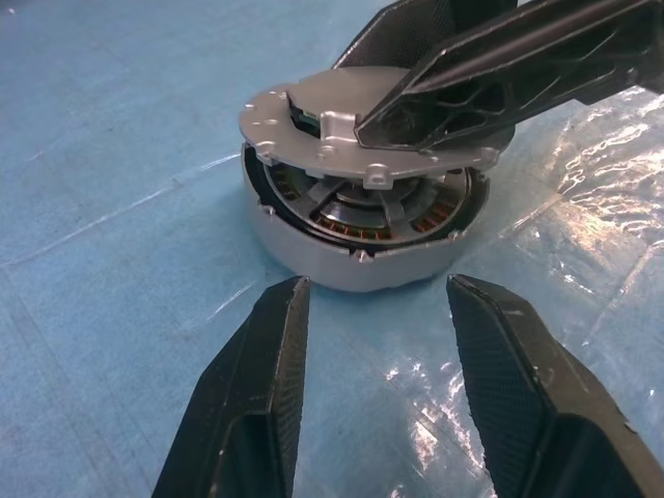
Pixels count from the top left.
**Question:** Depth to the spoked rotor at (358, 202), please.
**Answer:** Looks like 5.2 in.

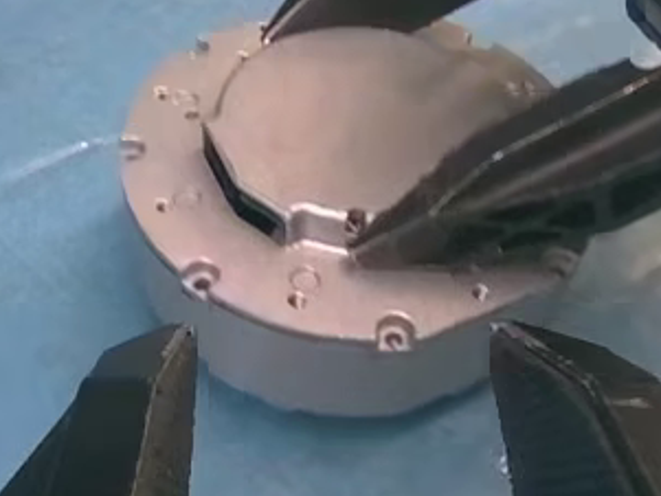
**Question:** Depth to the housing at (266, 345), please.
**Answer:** Looks like 5.9 in.

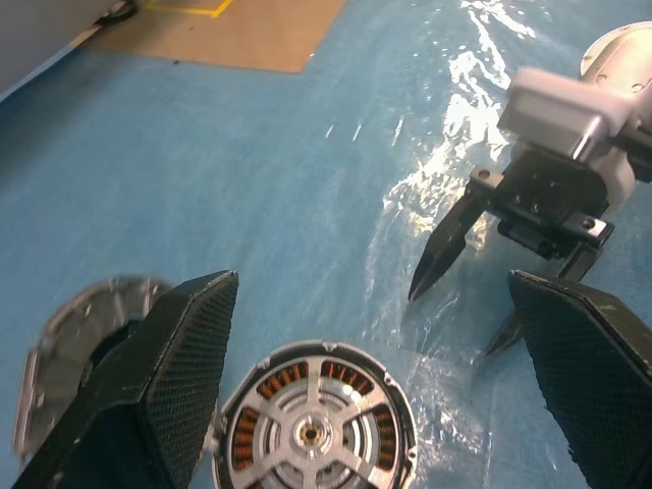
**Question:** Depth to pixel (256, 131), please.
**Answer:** Looks like 14.4 in.

